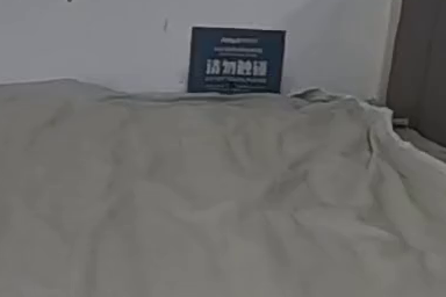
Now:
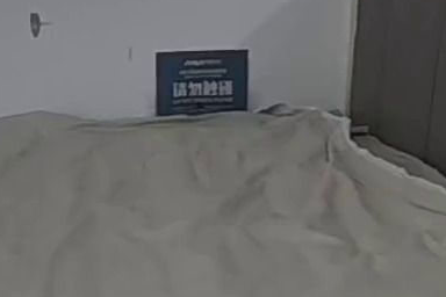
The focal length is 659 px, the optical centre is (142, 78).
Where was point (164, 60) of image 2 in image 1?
[199, 36]
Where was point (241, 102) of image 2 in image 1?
[274, 84]
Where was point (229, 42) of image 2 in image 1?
[267, 22]
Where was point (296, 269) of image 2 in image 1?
[348, 262]
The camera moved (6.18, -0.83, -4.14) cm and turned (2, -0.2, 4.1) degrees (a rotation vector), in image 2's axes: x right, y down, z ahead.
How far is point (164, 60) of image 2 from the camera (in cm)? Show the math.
Match in image 1: (199, 36)
Lens distortion: small
With the camera's turn undone = (199, 36) rotated by (-2, 0.2, -4.1) degrees = (199, 55)
Disparity in x = 199 - 164 = 35 px
Pixels from centre = 199 - 142 = 57 px
Depth = (focal length × move right - pixels from centre × move ahead) / disparity = (659 × 6.18 - 57 × (-4.14)) / 35 = (4072.62 - (-235.98)) / 35 = 4308.6 / 35 = 123.1 cm
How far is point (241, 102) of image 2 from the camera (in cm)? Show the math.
Match in image 1: (274, 84)
Lens distortion: small
With the camera's turn undone = (274, 84) rotated by (-2, 0.2, -4.1) degrees = (277, 97)
Disparity in x = 277 - 241 = 36 px
Pixels from centre = 277 - 142 = 135 px
Depth = (focal length × move right - pixels from centre × move ahead) / disparity = (659 × 6.18 - 135 × (-4.14)) / 36 = (4072.62 - (-558.9)) / 36 = 4631.52 / 36 = 128.7 cm
